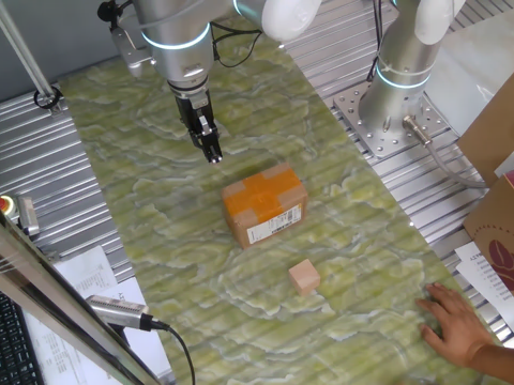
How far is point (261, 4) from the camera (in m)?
0.652
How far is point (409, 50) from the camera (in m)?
1.024
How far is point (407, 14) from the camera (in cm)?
95.9
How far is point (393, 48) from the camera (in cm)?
104.5
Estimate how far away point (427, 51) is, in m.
1.028
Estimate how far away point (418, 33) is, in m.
0.979
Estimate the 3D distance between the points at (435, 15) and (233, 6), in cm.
42.9
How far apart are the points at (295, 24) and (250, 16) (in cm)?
6.4
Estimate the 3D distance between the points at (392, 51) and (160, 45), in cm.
53.2
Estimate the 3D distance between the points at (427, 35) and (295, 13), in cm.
42.6
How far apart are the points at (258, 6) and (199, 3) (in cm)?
8.4
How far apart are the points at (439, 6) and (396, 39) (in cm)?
12.6
